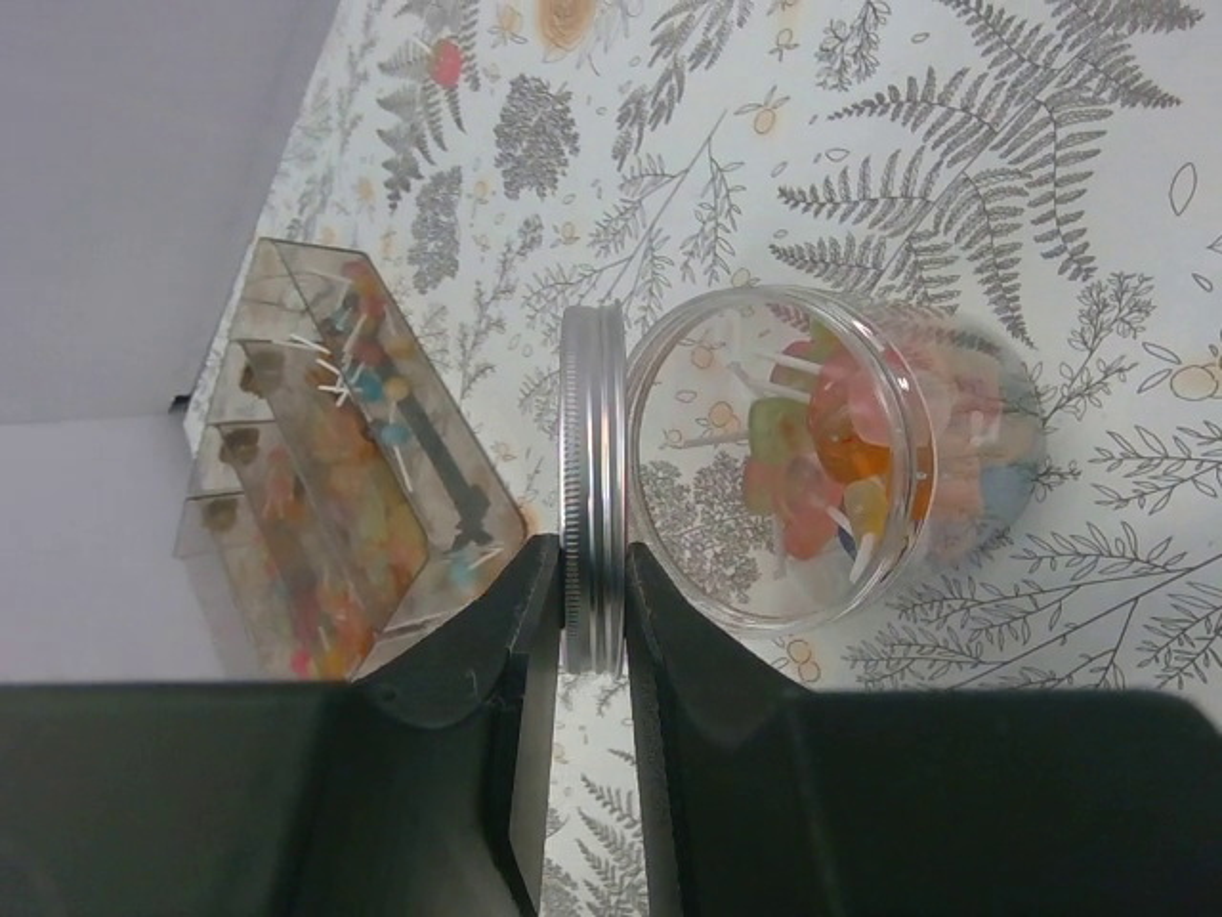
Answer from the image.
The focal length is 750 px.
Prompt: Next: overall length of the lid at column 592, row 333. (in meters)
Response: 0.070 m

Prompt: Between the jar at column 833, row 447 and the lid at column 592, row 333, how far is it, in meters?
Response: 0.067 m

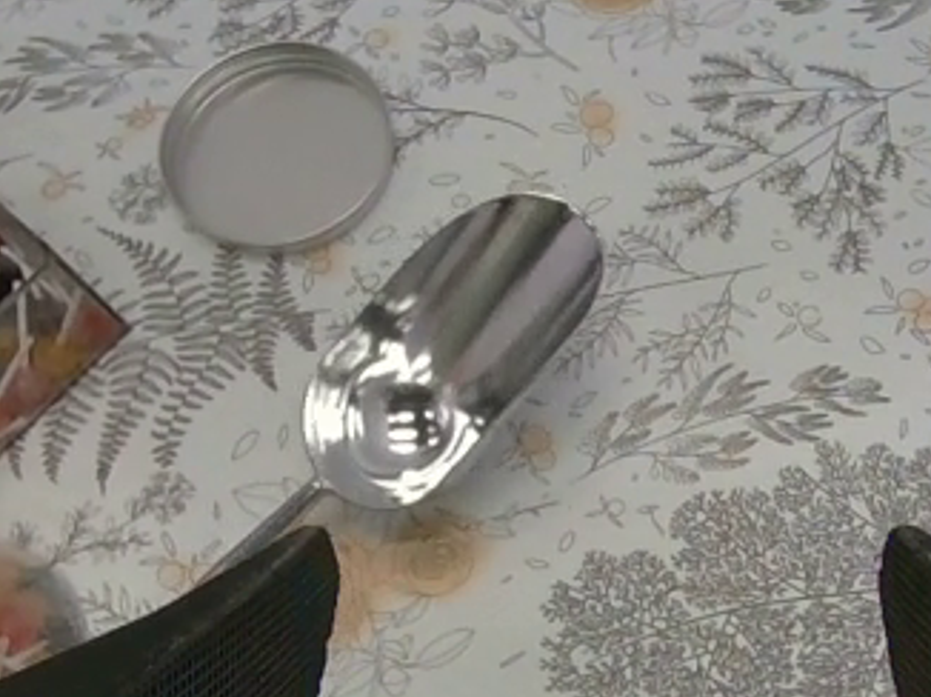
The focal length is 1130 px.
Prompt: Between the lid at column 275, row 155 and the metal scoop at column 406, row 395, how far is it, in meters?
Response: 0.129 m

